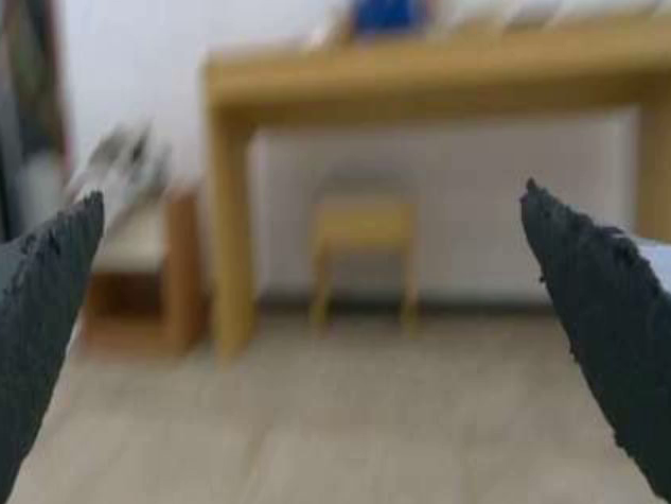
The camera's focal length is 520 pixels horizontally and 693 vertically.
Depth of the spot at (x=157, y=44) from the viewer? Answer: I'd estimate 218.7 centimeters.
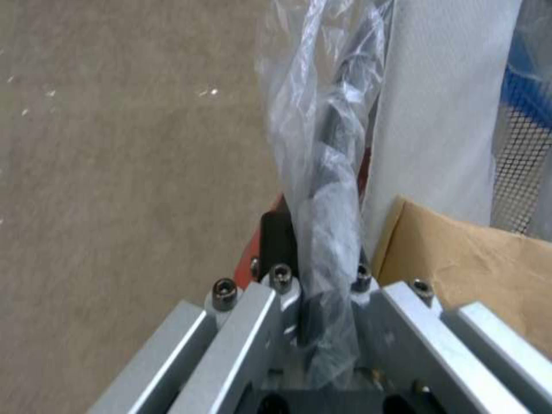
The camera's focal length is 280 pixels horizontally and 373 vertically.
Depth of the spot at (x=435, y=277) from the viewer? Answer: I'd estimate 10.6 centimeters.
